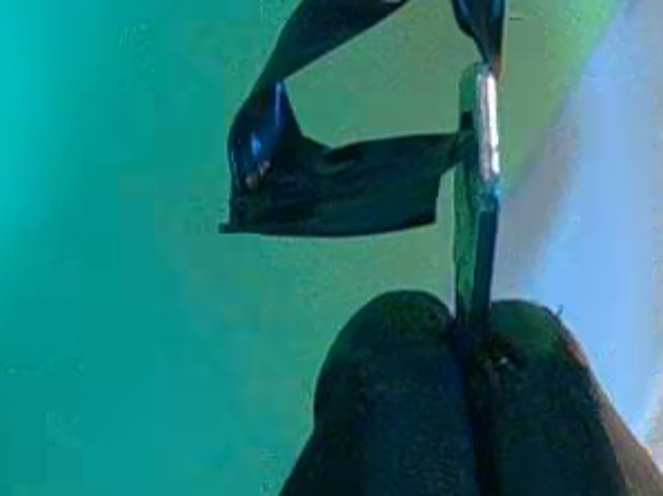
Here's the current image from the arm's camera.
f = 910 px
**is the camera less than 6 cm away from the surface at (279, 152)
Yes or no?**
No

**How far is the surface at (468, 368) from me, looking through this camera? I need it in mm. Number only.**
80

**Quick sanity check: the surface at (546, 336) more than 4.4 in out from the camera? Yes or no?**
No

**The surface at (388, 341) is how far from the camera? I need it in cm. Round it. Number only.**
8

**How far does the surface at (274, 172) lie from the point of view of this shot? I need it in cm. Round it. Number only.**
12

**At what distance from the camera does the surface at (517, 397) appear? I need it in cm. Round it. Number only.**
7

